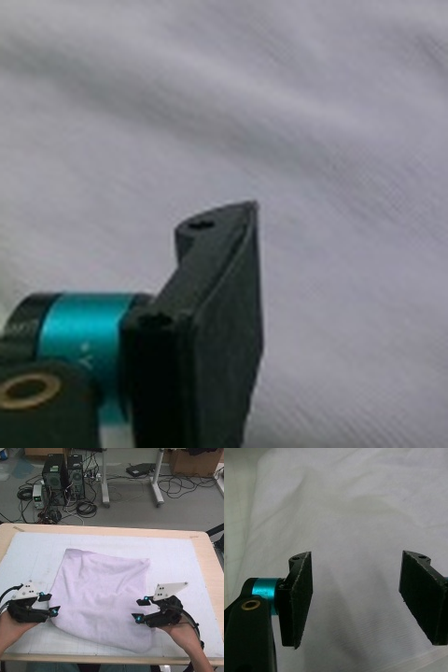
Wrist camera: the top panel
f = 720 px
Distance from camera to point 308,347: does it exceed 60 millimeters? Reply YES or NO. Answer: YES
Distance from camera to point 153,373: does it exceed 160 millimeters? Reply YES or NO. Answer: NO
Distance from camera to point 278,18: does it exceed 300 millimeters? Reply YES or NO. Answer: NO
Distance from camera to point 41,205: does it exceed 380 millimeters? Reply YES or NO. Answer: NO
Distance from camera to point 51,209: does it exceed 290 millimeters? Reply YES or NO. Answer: NO
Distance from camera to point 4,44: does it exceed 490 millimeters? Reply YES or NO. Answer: NO
